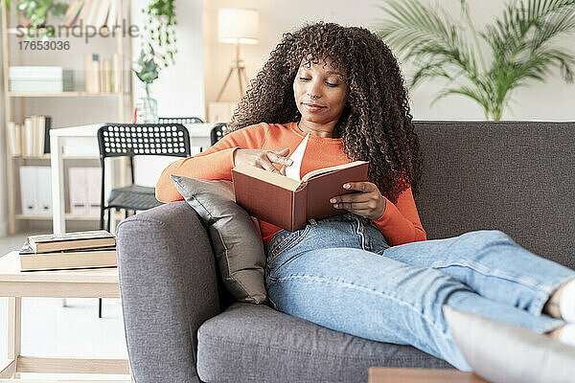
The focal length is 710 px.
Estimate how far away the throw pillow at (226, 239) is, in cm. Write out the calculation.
Edge pixels: (201, 179), (264, 304)
Actual size ≈ 33.3 cm
Size in pixels = √((264 - 201)² + (304 - 179)²) = 140 px
Depth = focal length · actual size / size in pixels = 710 · 33.3 / 140 = 168.9 cm
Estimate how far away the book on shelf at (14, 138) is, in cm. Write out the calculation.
Edge pixels: (14, 122), (14, 156)
Actual size ≈ 22.8 cm
Size in pixels = 156 - 122 = 34 px
Depth = focal length · actual size / size in pixels = 710 · 22.8 / 34 = 476.1 cm
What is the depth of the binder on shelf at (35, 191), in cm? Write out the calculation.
Edge pixels: (34, 165), (36, 216)
Actual size ≈ 34.5 cm
Size in pixels = √((36 - 34)² + (216 - 165)²) = 51 px
Depth = focal length · actual size / size in pixels = 710 · 34.5 / 51 = 480.3 cm
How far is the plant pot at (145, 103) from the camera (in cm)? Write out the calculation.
Edge pixels: (146, 84), (149, 123)
Actual size ≈ 19.7 cm
Size in pixels = √((149 - 146)² + (123 - 84)²) = 39 px
Depth = focal length · actual size / size in pixels = 710 · 19.7 / 39 = 358.6 cm
